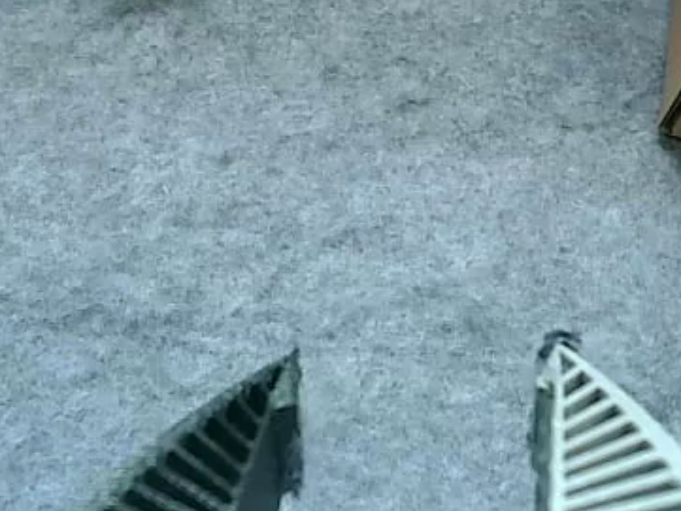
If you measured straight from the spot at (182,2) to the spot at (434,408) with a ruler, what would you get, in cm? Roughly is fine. 16 centimetres
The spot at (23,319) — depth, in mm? 225 millimetres
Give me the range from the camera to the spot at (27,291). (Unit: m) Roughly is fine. 0.23 metres
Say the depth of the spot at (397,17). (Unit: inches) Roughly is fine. 11 inches
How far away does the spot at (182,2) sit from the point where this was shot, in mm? 279 millimetres
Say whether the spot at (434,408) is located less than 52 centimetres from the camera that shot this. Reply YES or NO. YES
